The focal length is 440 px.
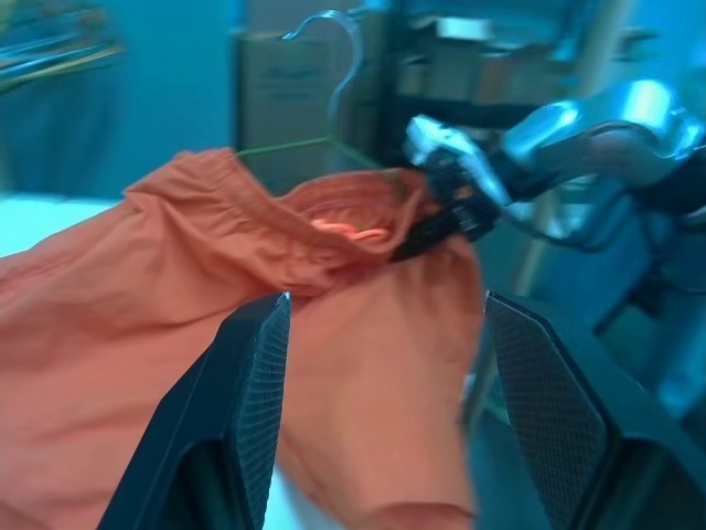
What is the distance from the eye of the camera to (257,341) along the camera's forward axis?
0.253 ft

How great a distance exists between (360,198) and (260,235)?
0.121m

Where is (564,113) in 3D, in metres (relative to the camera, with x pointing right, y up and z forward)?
(0.178, 0.129, 0.366)

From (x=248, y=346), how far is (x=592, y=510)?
5.9cm

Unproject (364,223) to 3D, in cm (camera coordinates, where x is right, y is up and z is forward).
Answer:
(1.1, 4.1, 42.7)

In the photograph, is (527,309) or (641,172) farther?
(641,172)

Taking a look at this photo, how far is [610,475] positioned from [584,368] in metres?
0.015

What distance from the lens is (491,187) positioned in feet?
1.228

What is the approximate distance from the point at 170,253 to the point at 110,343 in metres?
0.076

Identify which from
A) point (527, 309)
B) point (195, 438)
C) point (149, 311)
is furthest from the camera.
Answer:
point (149, 311)

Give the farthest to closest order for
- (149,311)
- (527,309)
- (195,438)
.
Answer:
(149,311) → (527,309) → (195,438)

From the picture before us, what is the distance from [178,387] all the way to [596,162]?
14.86 inches

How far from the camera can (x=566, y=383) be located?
6.9 cm

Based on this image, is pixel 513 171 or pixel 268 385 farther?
pixel 513 171

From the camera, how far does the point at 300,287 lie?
365 mm

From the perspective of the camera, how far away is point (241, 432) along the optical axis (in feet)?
0.210

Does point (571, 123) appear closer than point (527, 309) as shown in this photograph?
No

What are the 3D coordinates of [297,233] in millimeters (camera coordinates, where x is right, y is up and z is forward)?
(-47, 27, 366)

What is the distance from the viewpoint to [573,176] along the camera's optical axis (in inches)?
14.80

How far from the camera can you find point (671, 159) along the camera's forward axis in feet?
1.101

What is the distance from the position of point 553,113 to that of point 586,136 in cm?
4.5

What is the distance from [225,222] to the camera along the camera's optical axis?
349 millimetres

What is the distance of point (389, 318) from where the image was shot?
1.161ft
